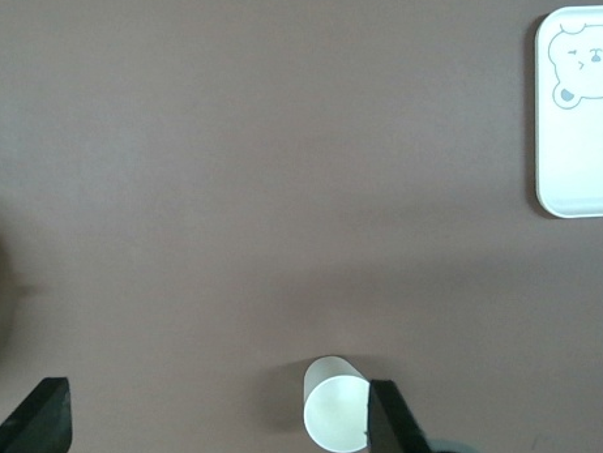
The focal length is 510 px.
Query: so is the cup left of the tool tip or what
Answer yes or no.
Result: no
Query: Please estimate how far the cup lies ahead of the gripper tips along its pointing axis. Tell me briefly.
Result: Along the gripper's pointing direction, the cup lies ahead of the fingertips by 0.304 m.
